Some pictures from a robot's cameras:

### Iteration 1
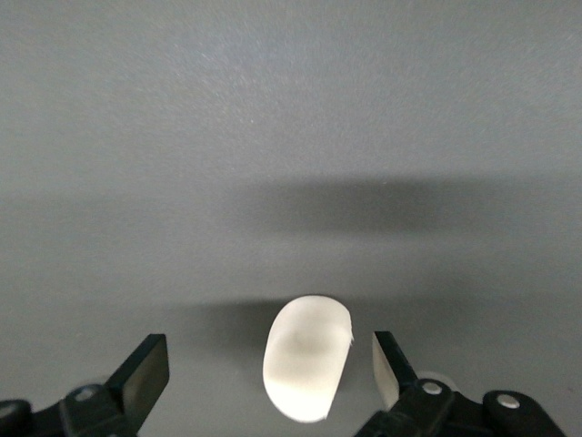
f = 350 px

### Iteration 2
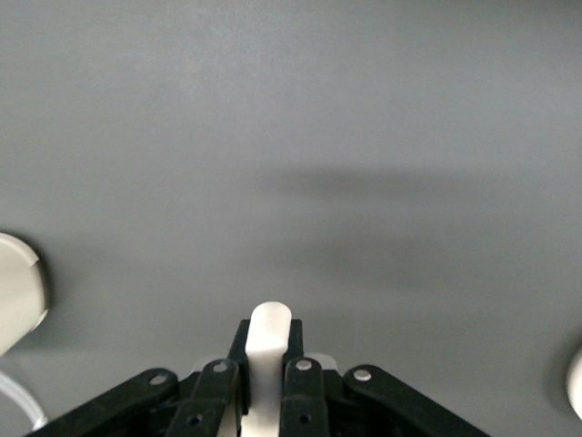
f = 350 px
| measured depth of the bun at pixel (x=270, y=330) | 14 centimetres |

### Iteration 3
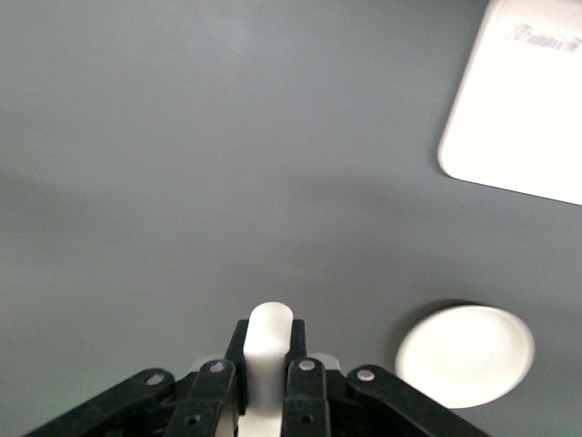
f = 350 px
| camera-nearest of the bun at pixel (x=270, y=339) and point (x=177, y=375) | The bun at pixel (x=270, y=339) |
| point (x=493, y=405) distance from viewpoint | 60 centimetres |
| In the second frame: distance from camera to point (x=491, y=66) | 37 centimetres |
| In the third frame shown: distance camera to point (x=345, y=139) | 45 centimetres |
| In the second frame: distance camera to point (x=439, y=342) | 49 centimetres |
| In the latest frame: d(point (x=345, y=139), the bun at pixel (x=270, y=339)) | 35 centimetres |
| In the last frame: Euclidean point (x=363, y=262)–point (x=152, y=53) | 38 centimetres |
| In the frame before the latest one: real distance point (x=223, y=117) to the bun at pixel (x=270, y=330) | 30 centimetres |
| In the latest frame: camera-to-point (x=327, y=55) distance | 41 centimetres |
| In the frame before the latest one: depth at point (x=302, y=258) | 44 centimetres |
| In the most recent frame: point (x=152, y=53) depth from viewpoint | 42 centimetres |
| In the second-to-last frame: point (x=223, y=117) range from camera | 38 centimetres |
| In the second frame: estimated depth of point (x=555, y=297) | 47 centimetres |
